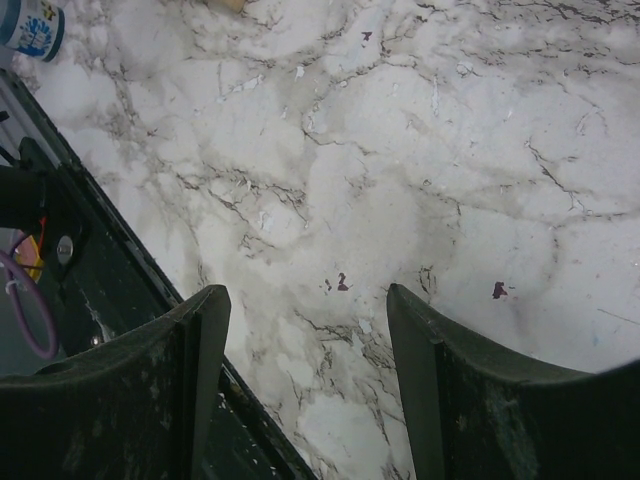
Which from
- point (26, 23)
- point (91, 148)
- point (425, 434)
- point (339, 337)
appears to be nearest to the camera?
point (425, 434)

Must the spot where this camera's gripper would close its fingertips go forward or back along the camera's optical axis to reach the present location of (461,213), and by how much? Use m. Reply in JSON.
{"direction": "forward", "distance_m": 0.031}

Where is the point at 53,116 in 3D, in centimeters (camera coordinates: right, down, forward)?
(-30.4, -14.3, 43.6)

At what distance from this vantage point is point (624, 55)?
0.496 feet

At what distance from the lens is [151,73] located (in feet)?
1.093

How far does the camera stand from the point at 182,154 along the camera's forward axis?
299 millimetres

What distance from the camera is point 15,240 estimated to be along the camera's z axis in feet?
1.495

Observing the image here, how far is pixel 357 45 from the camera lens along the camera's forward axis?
0.720 feet

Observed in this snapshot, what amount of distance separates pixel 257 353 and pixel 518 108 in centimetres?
19.3

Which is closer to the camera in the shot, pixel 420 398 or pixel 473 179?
pixel 420 398

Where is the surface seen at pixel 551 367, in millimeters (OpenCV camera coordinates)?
(43, 24, 73)

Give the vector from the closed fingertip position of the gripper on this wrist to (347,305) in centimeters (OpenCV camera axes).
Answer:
(1.9, 1.4, 6.0)

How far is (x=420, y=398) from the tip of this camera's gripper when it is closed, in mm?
62

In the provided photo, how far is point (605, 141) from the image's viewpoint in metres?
0.152

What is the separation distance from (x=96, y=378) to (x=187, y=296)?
228 millimetres

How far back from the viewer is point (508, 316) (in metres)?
0.166

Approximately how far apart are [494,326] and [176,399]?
132 mm

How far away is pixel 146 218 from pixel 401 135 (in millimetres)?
222

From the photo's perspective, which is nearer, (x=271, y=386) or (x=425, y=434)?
(x=425, y=434)

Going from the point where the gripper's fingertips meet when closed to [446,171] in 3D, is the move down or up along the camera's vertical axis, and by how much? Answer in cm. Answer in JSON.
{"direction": "up", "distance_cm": 5.3}

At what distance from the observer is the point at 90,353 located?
84 mm

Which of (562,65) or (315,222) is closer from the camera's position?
(562,65)

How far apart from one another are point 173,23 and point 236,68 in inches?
3.88

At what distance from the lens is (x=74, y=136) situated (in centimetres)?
40.4

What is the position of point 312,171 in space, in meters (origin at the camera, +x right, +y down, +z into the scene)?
(-0.006, -0.042, 0.230)

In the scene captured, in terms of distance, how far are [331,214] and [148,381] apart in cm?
15.2

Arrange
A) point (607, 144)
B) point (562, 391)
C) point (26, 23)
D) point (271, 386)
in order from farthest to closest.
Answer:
point (26, 23) > point (271, 386) > point (607, 144) > point (562, 391)
